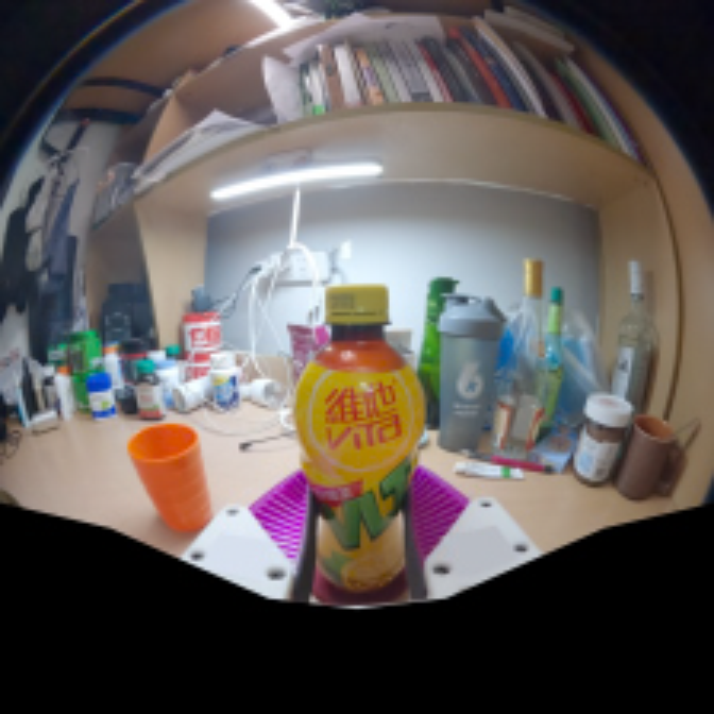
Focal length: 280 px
What's the depth to the surface at column 269, row 227? Give it in cm. -> about 70.5cm
What's the depth to the surface at column 409, row 313? Give it in cm. -> about 66.4cm
What's the depth to the surface at column 540, row 189? Give it in cm. -> about 38.5cm
What's the depth to the surface at column 132, row 298? Give it in cm. -> about 60.1cm
What's the depth to the surface at column 275, row 438? Give it in cm. -> about 40.8cm
What's the depth to the surface at column 502, row 259? Give it in cm. -> about 57.5cm
Please report the distance between the lens and the surface at column 572, row 221. Give it in cm. -> about 48.8cm
How far apart are the surface at column 269, row 227 and the surface at column 540, row 189 in real space, point to point? Give it in cm. -> about 69.5cm
